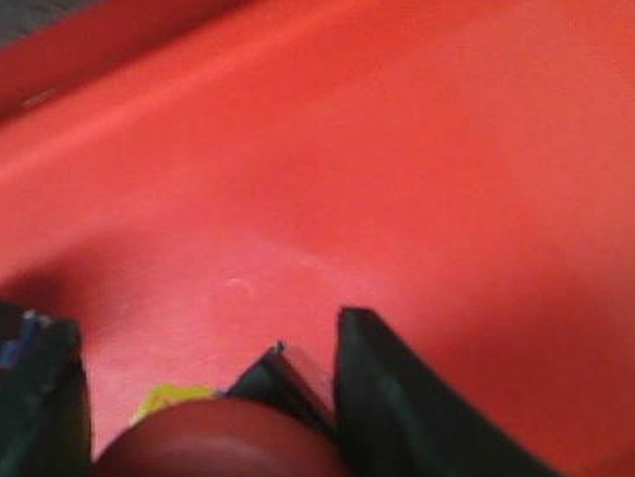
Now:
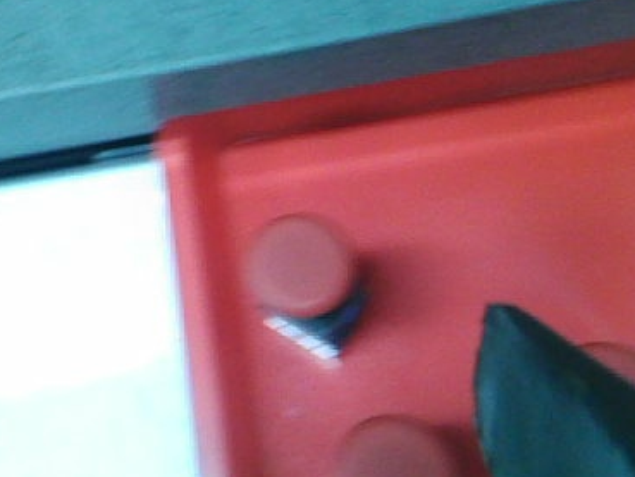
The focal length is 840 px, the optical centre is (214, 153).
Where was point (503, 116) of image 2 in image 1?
[165, 67]
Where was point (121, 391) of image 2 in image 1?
out of view
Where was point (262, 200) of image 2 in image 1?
out of view
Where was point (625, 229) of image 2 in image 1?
[314, 156]
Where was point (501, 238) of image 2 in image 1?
[186, 205]
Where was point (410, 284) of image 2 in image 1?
[97, 289]
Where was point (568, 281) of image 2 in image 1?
[265, 232]
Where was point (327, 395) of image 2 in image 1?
hidden
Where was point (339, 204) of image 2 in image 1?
[6, 219]
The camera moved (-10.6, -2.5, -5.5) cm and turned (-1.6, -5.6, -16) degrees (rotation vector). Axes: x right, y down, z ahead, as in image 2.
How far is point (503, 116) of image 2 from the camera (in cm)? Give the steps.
In image 1: (165, 67)
Lens distortion: small
Without the rotation = (165, 67) rotated by (1.6, 5.6, 16) degrees = (275, 45)
Disparity in x = 275 - 503 = -228 px
Pixels from centre = 275 - 214 = 61 px
Depth = (focal length · move right - pixels from centre · move ahead) / disparity = (840 · (-10.6) - 61 · (-5.5)) / (-228) = (-8904 - (-335.5)) / (-228) = -8568.5 / (-228) = 37.6 cm
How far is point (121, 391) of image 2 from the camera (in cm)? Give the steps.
In image 1: out of view, so can't triangulate
Depth ≈ 36.5 cm
